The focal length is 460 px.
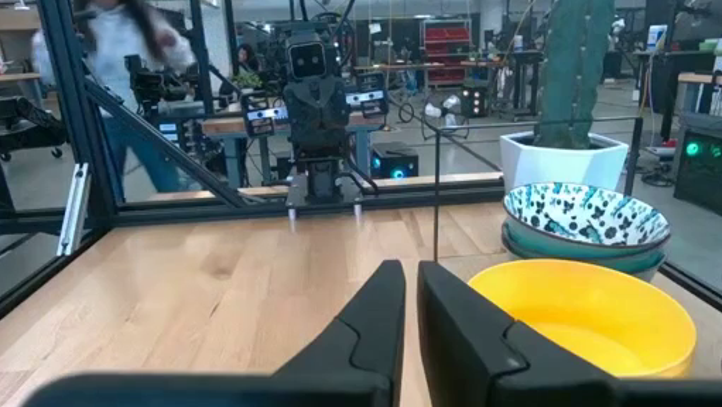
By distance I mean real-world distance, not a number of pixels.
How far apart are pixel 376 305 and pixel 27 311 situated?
0.629 metres

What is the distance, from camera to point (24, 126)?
83.3 cm

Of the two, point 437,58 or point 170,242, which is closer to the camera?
point 170,242

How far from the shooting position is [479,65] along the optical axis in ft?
14.731

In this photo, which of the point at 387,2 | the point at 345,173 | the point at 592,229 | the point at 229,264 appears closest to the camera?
the point at 592,229

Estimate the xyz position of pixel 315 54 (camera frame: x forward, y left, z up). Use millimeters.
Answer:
(582, 56, 184)

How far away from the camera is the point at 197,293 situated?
566 millimetres

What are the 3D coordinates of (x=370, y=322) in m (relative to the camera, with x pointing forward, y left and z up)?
(0.074, -0.002, -0.019)

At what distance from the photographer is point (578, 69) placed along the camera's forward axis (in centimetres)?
51.3

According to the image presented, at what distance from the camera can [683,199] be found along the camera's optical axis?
3001 millimetres

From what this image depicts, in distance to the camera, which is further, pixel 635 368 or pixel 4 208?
pixel 4 208

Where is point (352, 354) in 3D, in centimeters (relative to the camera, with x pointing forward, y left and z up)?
(6.4, 0.1, -2.1)

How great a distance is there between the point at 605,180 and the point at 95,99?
0.797 m

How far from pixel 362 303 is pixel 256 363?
375 mm

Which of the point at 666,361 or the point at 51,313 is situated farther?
the point at 51,313

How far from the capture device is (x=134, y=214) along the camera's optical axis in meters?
0.857

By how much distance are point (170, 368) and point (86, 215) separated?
0.512 meters

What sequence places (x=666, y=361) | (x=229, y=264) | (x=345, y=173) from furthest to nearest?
(x=345, y=173) → (x=229, y=264) → (x=666, y=361)

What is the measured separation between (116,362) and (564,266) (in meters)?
0.405

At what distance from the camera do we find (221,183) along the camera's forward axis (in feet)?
2.832

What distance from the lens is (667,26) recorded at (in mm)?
3081

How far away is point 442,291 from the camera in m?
0.088

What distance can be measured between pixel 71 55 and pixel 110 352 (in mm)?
545
